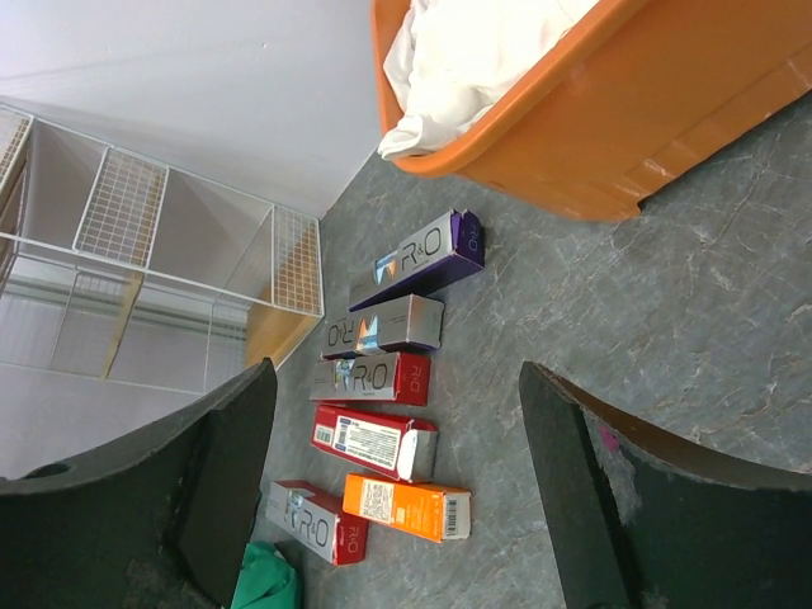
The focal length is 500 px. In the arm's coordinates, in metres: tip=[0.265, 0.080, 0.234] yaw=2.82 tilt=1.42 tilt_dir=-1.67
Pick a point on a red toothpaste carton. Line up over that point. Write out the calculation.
Red toothpaste carton: pixel (393, 444)
Going straight down, the gripper lands at: (734, 442)
Offset right in the picture ≈ -0.267 m
Offset up in the picture ≈ 0.032 m
Picture right, in the arm's axes = (cos(yaw), sin(yaw)) = (cos(2.82), sin(2.82)) = (-0.949, 0.316)
Picture up, in the arm's axes = (-sin(yaw), cos(yaw)) = (-0.316, -0.949)
Move = offset right · picture right + offset up · picture up = -0.267 · (-0.949, 0.316) + 0.032 · (-0.316, -0.949) = (0.243, -0.115) m
Goal = tip + move = (0.265, 0.080) + (0.243, -0.115) = (0.508, -0.035) m
Length of the move = √(0.243² + (-0.115)²) = 0.269 m
Lined up before the move (within 0.02 m)? 0.269 ≥ 0.02, so no
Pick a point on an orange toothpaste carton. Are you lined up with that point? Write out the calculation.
Orange toothpaste carton: pixel (433, 513)
Going straight down, the gripper lands at: (734, 442)
Offset right in the picture ≈ -0.220 m
Offset up in the picture ≈ -0.028 m
Picture right, in the arm's axes = (cos(yaw), sin(yaw)) = (cos(2.82), sin(2.82)) = (-0.949, 0.316)
Picture up, in the arm's axes = (-sin(yaw), cos(yaw)) = (-0.316, -0.949)
Move = offset right · picture right + offset up · picture up = -0.220 · (-0.949, 0.316) + (-0.028) · (-0.316, -0.949) = (0.218, -0.043) m
Goal = tip + move = (0.265, 0.080) + (0.218, -0.043) = (0.483, 0.037) m
Length of the move = √(0.218² + (-0.043)²) = 0.222 m
Lined up (within 0.02 m)? 0.222 ≥ 0.02, so no
